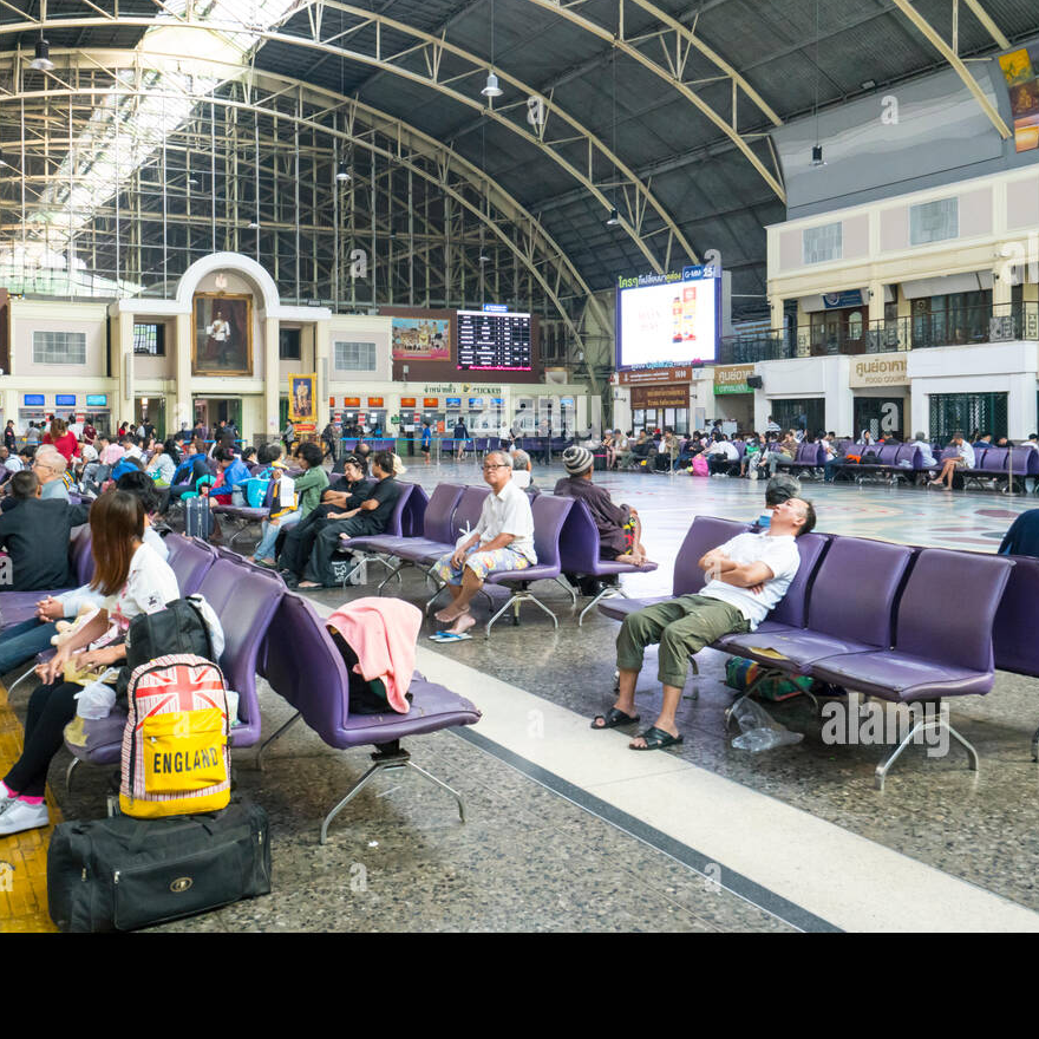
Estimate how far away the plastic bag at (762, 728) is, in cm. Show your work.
Endpoints: (732, 739), (802, 739)
Real size ≈ 34.4 cm
Size in pixels = 802 - 732 = 70 px
Focal length ≈ 1040 px
Depth = focal length × real size / size in pixels = 1040 × 34.4 / 70 = 511.1 cm
